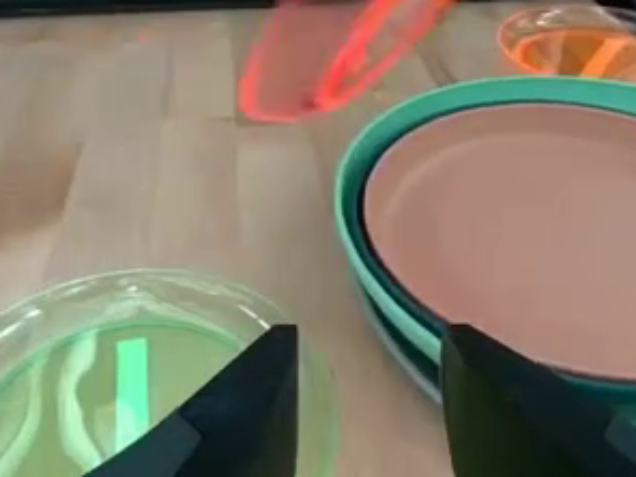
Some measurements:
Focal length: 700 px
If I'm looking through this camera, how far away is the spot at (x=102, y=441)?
10.4 inches, roughly.
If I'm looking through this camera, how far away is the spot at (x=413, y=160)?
13.6 inches, roughly.
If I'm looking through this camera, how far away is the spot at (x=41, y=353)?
11.7 inches, roughly.
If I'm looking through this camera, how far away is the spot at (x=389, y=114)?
14.2 inches, roughly.
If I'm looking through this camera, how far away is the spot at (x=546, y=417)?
2.9 inches, roughly.
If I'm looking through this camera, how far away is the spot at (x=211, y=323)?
12.4 inches, roughly.
